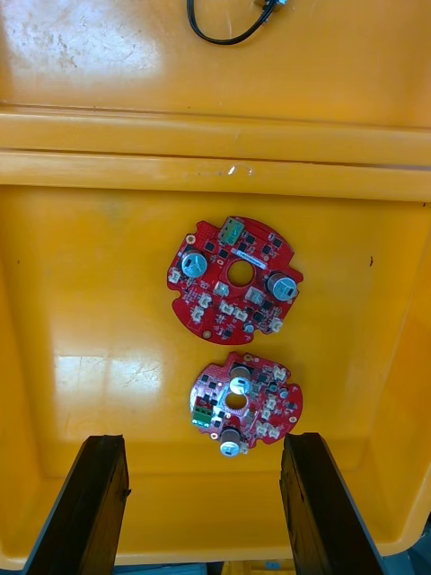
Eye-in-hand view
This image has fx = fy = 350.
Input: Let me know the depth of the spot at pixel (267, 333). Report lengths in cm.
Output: about 25.9 centimetres
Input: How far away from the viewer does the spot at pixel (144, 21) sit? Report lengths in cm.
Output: about 19.3 centimetres
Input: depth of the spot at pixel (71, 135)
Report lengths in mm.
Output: about 155 millimetres
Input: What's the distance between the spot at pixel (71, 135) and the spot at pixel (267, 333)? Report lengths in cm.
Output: about 18.0 centimetres
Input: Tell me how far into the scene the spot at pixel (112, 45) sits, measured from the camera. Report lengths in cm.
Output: about 19.7 centimetres
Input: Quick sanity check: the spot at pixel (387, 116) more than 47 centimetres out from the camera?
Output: no
